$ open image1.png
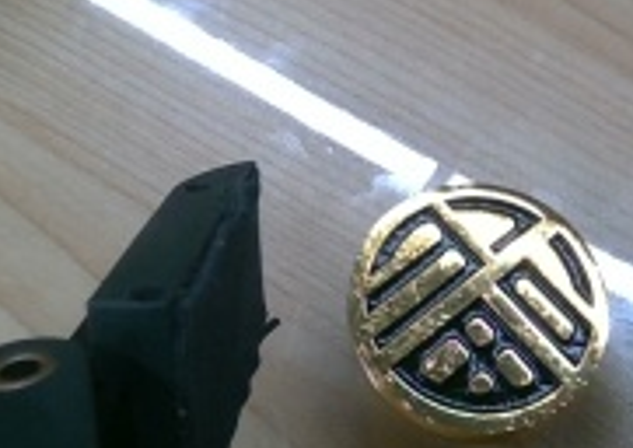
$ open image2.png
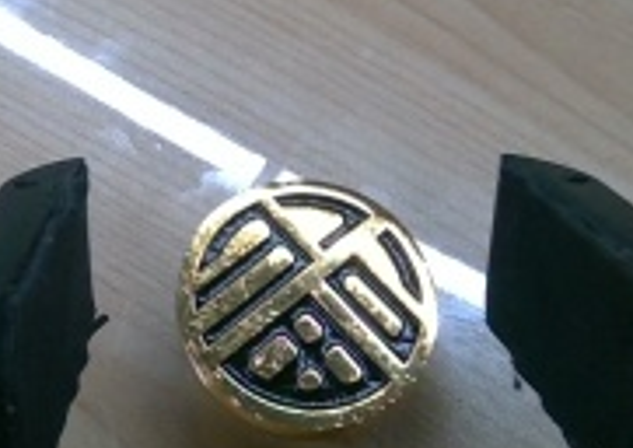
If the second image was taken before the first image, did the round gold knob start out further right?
No
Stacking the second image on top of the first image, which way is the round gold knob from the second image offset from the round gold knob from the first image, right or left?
Left
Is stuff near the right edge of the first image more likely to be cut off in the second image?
No
